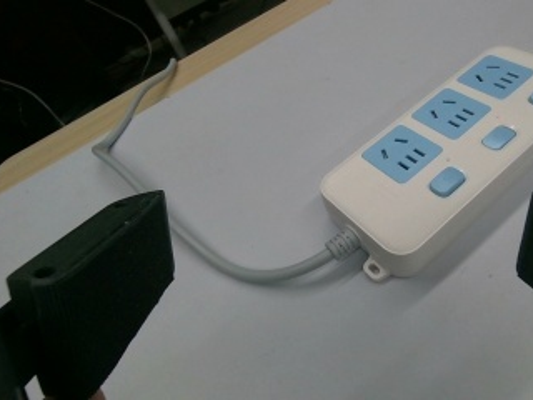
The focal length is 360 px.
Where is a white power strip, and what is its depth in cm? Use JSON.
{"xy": [407, 192], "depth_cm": 19.1}
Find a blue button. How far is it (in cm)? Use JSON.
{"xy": [448, 179], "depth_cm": 18.7}
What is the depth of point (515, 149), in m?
0.192
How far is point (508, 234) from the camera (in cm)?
19.4
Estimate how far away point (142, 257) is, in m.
0.080
